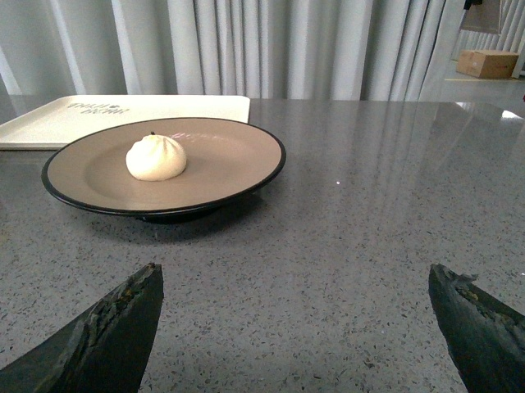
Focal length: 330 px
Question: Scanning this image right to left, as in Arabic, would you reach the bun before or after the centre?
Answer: after

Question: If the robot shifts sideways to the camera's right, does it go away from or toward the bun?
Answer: away from

